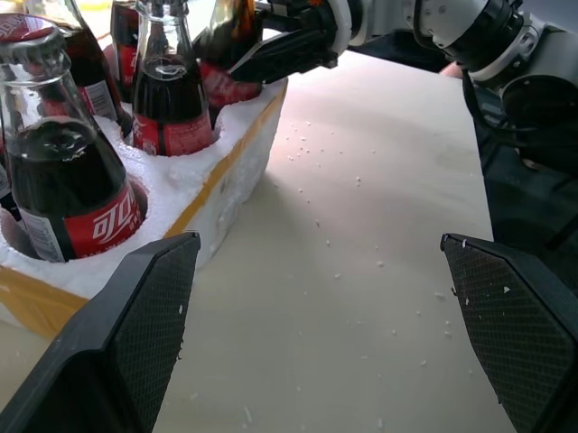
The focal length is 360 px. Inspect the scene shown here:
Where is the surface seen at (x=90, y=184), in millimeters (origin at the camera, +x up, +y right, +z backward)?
(15, -87, -155)

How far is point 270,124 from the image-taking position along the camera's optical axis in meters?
0.305

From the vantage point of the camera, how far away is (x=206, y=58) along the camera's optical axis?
0.254 m

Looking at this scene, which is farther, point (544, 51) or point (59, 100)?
point (544, 51)

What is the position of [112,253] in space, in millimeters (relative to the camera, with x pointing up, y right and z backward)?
(-17, -83, -167)

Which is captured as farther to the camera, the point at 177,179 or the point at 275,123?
the point at 275,123

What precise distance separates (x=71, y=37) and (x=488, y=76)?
31.5 cm

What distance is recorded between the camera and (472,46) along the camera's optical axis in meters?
0.287

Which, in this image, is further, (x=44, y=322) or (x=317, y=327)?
(x=317, y=327)

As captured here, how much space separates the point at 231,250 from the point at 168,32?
16.4 cm

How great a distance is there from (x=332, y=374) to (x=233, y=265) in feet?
0.358

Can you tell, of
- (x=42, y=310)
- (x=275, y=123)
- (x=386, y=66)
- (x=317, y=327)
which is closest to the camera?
(x=42, y=310)

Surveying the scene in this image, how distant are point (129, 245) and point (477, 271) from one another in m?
0.151

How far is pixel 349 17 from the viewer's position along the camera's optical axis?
259mm

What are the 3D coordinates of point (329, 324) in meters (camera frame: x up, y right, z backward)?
(-0.078, 0.029, -0.259)

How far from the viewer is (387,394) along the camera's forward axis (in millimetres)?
230

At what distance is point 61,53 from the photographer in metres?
0.133

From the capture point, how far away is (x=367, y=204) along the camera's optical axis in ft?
1.183

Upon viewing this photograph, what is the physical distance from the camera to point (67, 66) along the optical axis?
0.137 meters

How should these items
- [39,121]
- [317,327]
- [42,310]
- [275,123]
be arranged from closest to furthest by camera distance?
[39,121]
[42,310]
[317,327]
[275,123]

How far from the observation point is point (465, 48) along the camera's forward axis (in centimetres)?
28.9

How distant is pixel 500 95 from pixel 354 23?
0.147 meters

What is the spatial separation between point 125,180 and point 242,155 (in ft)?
0.343
